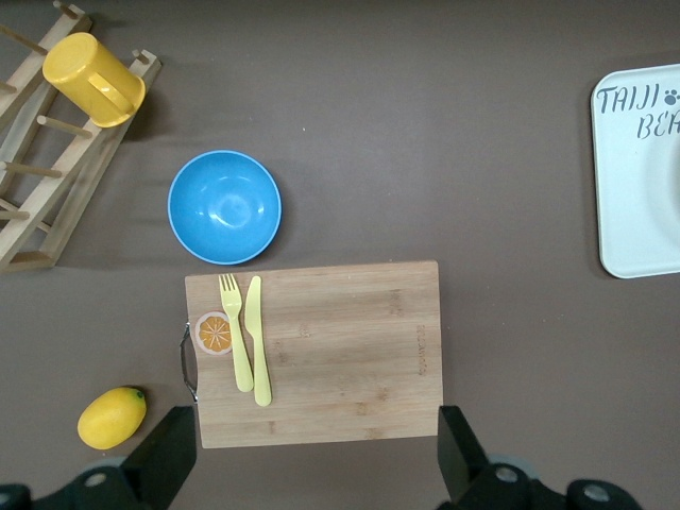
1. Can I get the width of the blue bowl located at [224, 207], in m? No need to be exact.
0.14 metres.
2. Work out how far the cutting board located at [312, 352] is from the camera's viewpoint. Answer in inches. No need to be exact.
21 inches.
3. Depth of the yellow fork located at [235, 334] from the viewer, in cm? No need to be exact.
53 centimetres.
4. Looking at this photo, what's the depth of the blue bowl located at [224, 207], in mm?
525 millimetres.
